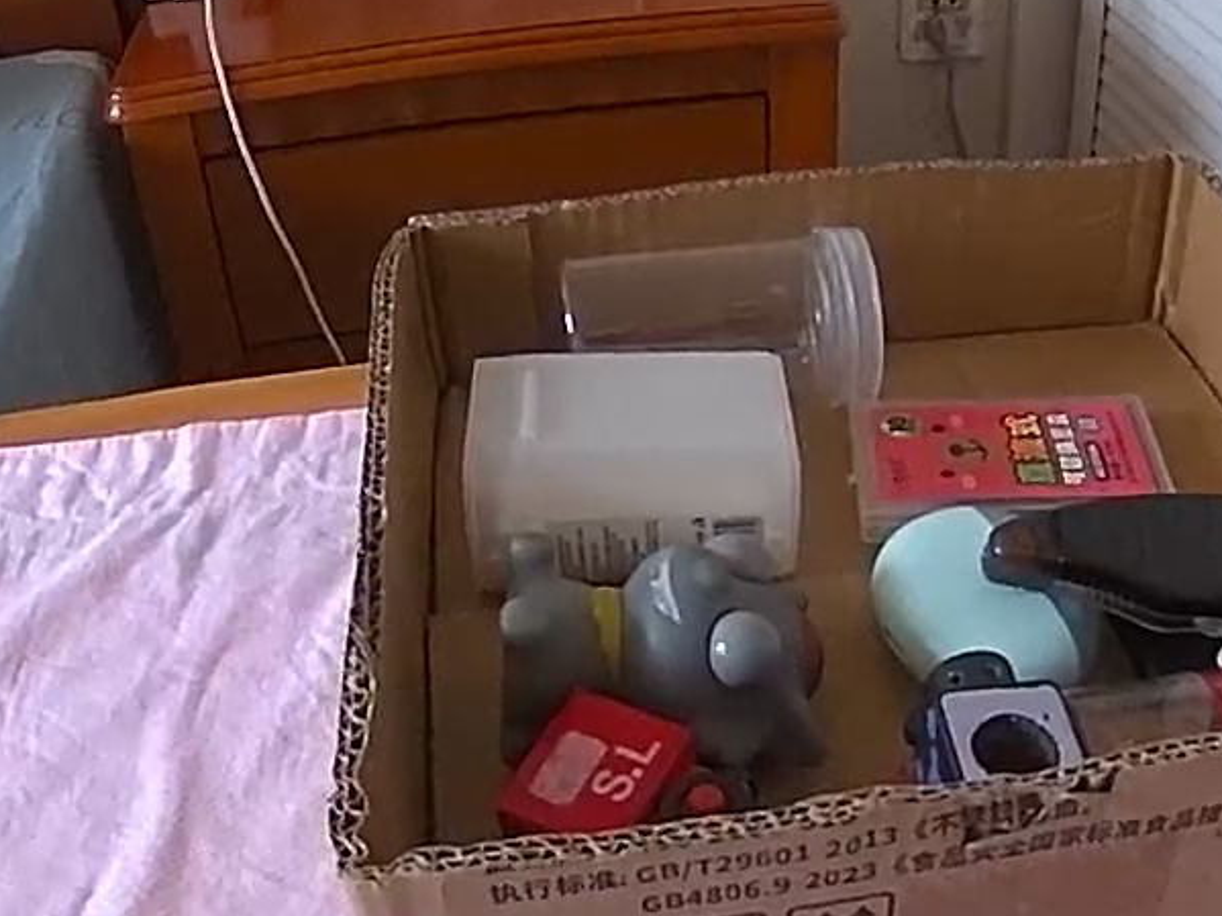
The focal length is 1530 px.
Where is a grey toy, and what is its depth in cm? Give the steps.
Pixel: (721, 647)
Edge pixels: (702, 548), (726, 769)
Span in the image = sqrt((726 - 702)^2 + (769 - 548)^2) = 222 px
Actual span: about 4.8 cm
Distance from the camera = focal length * actual span / span in the image = 1530 * 4.8 / 222 = 33.1 cm
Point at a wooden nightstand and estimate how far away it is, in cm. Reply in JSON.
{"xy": [529, 58], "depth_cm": 90.9}
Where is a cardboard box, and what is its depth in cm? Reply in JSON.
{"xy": [857, 906], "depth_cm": 27.2}
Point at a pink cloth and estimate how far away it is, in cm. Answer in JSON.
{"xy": [76, 739], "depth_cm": 39.2}
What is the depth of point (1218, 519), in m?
0.352
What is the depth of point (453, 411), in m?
0.462
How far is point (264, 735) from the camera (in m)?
0.389
